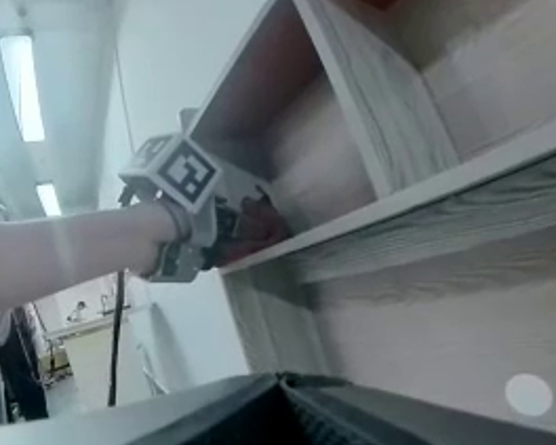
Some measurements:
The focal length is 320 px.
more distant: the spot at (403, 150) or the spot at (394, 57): spot at (394, 57)
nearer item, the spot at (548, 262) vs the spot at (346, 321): spot at (548, 262)
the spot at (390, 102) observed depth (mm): 241
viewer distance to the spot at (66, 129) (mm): 2762
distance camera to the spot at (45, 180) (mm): 3441
